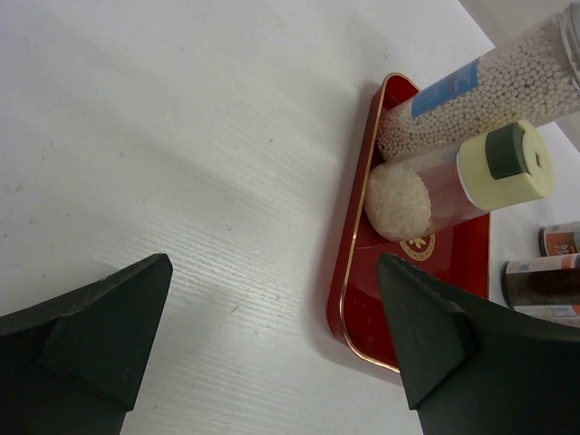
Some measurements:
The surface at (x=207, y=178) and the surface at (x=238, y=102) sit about 59 millimetres from each other.
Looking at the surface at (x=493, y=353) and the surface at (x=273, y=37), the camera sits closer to the surface at (x=493, y=353).
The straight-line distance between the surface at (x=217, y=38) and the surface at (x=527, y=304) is 373 millimetres.
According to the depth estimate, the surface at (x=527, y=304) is 351 millimetres from the camera.
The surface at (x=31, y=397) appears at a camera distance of 71 millimetres.
